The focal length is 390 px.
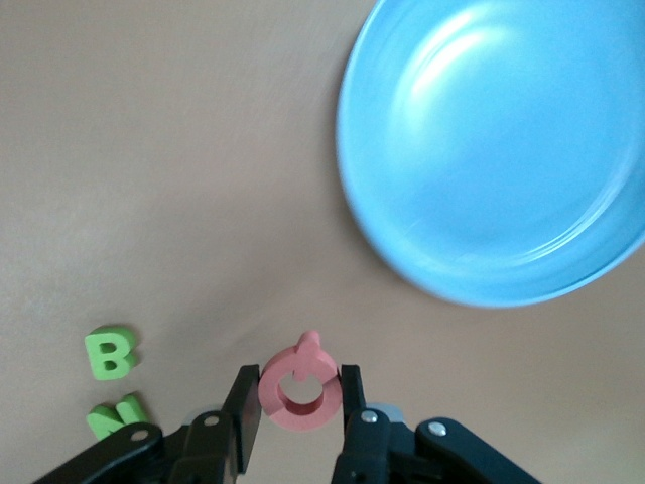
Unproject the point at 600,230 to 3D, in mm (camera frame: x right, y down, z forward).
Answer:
(164, -8, 230)

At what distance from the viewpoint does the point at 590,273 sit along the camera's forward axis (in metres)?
0.23

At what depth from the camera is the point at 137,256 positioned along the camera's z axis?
22.8 cm

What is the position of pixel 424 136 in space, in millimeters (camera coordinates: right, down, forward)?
(56, -60, 217)

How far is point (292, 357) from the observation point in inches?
5.96

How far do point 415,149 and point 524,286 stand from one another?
0.341 ft

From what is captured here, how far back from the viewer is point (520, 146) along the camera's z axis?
223mm

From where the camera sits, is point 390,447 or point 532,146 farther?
point 532,146

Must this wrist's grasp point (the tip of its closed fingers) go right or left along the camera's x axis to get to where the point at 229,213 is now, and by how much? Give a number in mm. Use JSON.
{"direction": "left", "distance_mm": 44}

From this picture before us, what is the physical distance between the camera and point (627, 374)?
0.27 metres

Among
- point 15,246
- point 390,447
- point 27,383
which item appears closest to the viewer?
point 390,447

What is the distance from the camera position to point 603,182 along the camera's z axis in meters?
0.23

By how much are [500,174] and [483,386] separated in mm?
145

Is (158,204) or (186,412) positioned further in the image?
(186,412)

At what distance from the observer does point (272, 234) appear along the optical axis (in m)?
0.23

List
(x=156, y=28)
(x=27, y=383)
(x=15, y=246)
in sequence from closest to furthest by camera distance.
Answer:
(x=156, y=28) → (x=15, y=246) → (x=27, y=383)

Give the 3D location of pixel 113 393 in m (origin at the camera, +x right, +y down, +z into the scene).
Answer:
(-0.136, 0.097, 0.249)

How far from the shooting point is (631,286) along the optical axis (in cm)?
25.7

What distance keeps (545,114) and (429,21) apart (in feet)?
0.28

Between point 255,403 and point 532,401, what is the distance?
22.1 centimetres

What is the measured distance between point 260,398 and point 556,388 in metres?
0.23

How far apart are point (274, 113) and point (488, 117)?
0.392 feet

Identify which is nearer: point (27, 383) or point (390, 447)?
point (390, 447)

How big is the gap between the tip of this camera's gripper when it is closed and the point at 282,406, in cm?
1.3

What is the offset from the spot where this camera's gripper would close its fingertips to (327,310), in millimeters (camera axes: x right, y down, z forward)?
(12, -18, 81)

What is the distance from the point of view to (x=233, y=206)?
22.5 centimetres

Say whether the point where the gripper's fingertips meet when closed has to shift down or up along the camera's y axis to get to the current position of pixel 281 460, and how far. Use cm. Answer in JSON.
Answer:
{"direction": "down", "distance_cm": 9.2}
